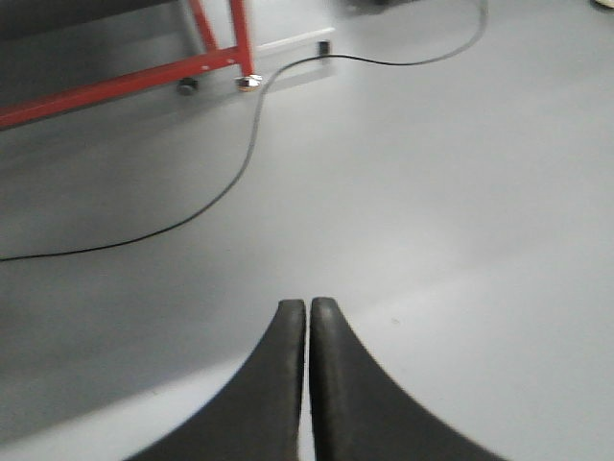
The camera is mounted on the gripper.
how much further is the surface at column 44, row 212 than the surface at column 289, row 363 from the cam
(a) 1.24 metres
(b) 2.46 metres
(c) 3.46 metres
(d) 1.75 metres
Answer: (a) 1.24 metres
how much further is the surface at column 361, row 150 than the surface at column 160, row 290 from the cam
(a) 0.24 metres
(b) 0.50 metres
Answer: (a) 0.24 metres
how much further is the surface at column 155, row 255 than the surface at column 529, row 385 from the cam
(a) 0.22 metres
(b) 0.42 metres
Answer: (a) 0.22 metres
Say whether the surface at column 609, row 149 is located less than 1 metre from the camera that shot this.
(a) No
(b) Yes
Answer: (a) No
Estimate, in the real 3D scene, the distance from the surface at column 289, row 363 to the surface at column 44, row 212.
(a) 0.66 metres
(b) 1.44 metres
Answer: (b) 1.44 metres
